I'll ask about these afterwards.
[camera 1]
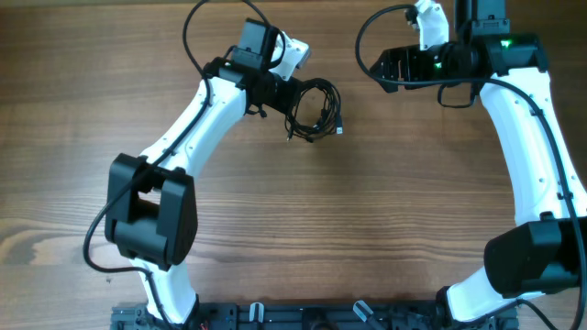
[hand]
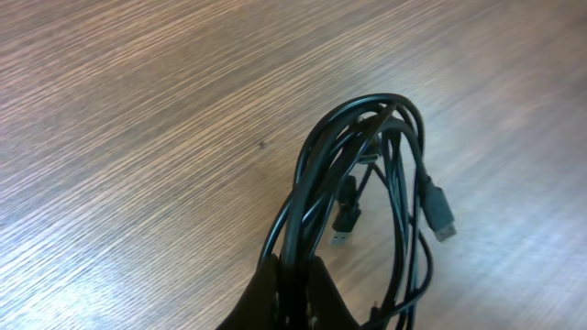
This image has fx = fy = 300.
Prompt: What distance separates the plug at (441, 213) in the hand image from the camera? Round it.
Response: Relative to the camera, the plug at (441, 213) in the hand image sits at a depth of 17 centimeters.

